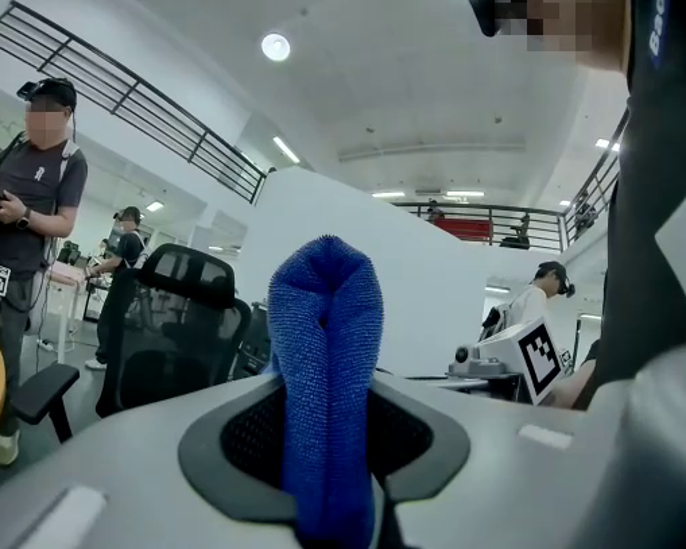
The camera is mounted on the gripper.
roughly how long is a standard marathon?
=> about 42.2 km
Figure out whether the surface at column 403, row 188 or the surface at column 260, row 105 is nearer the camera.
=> the surface at column 260, row 105
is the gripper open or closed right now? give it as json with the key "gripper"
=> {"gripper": "closed"}
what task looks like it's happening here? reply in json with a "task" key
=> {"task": "picking up or moving a held item"}
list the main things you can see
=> blue cloth, office chair, people in caps, railings, ceiling lights, white box with a black marker
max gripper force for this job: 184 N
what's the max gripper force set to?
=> 184 N
